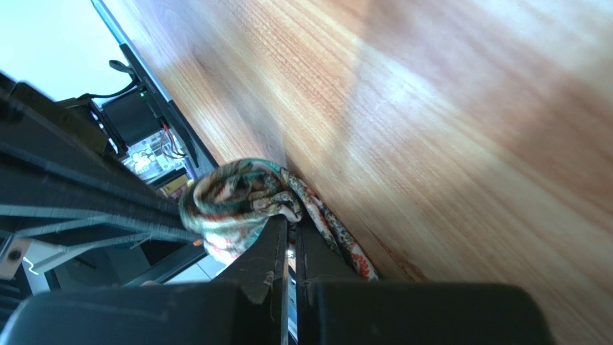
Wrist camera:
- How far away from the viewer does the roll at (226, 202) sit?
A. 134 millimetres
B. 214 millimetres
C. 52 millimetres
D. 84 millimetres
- A
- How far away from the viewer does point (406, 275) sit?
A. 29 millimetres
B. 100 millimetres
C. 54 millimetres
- B
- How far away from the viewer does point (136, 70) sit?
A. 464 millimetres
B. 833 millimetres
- A
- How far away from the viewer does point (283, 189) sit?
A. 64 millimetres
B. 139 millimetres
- B
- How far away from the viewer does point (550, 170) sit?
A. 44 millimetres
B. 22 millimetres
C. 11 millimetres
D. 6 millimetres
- A
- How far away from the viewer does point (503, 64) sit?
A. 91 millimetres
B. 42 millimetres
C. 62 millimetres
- B
